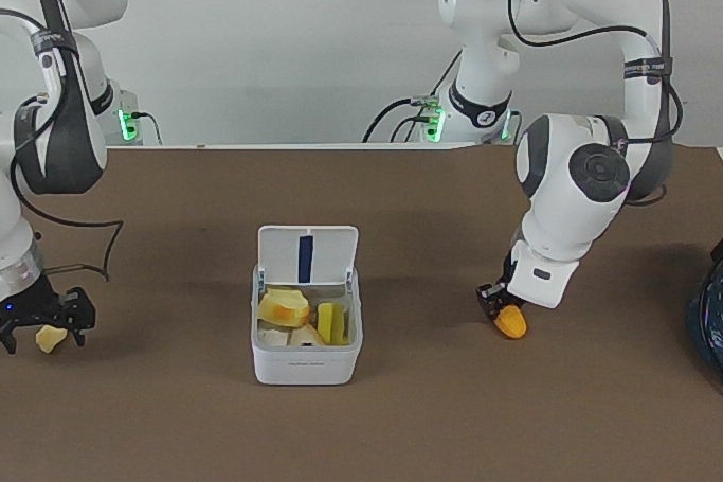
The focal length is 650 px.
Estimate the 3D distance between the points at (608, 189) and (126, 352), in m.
0.688
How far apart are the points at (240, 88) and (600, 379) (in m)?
1.322
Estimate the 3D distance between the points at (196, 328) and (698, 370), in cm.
76.8
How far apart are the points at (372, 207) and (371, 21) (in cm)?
81.4
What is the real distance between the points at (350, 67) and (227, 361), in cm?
117.5
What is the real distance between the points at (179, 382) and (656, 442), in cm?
68.7
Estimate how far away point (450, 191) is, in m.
1.188
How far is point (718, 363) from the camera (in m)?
0.965
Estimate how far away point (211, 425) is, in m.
0.918
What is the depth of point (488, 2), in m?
1.114
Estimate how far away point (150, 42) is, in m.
1.768
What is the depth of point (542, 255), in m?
0.811
